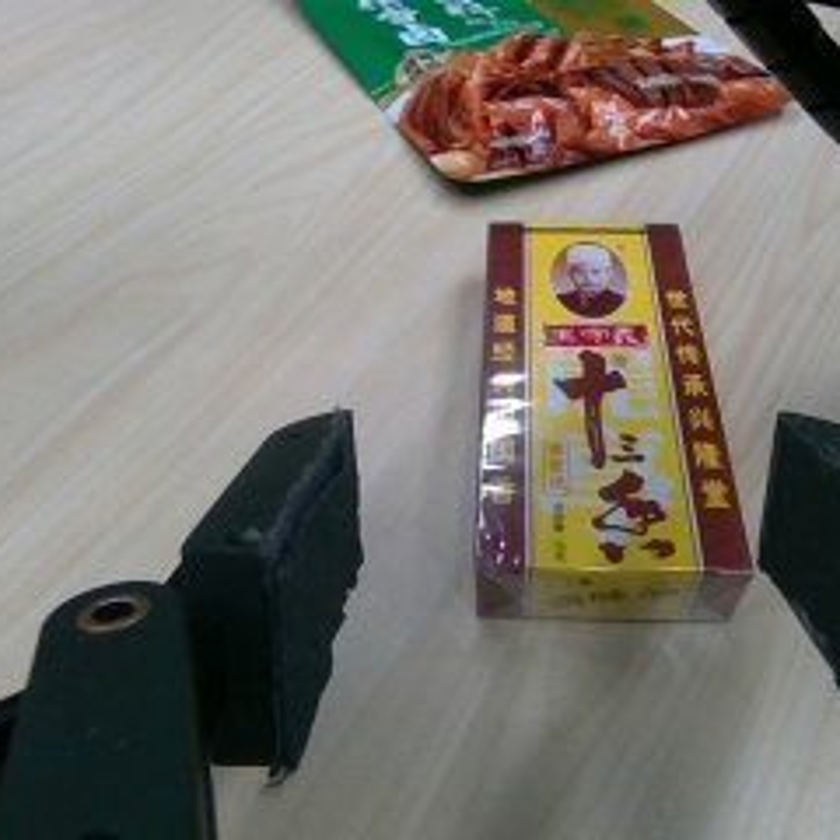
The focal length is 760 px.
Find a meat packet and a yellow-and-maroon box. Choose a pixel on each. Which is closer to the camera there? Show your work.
Meat packet: pixel (526, 85), depth ≈ 31.1 cm
Yellow-and-maroon box: pixel (614, 540), depth ≈ 16.2 cm
Compare the depths: 16.2 < 31.1
Closer: yellow-and-maroon box
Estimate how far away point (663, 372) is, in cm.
19.2
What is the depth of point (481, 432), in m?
0.180
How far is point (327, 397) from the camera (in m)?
0.220
